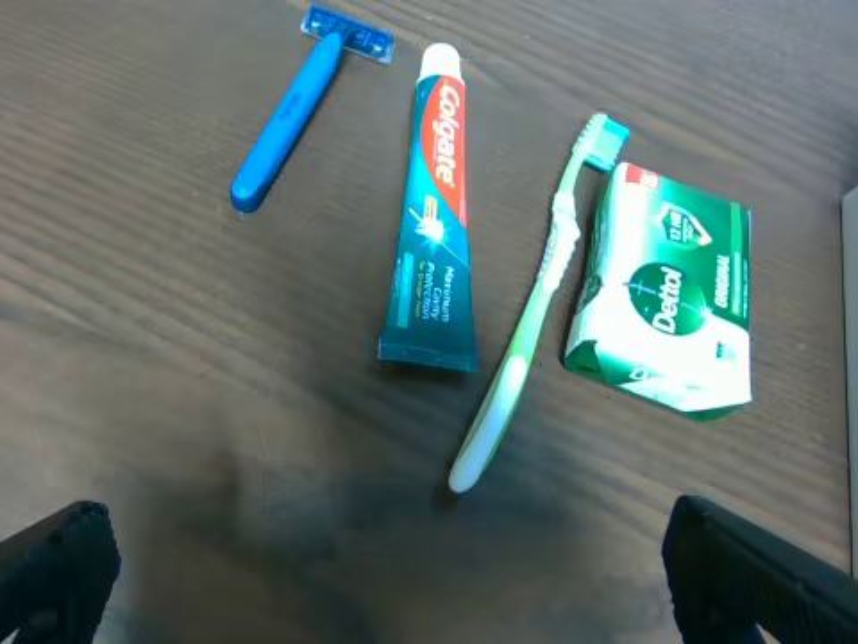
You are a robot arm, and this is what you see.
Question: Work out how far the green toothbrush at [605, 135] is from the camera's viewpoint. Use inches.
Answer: around 10.0 inches

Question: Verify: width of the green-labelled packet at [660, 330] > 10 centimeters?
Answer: no

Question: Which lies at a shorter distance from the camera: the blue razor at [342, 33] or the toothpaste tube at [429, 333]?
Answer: the toothpaste tube

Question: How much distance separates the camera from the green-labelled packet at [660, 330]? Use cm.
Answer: around 18.7 centimeters

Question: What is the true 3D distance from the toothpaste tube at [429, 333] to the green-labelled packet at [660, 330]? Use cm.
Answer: around 7.4 centimeters

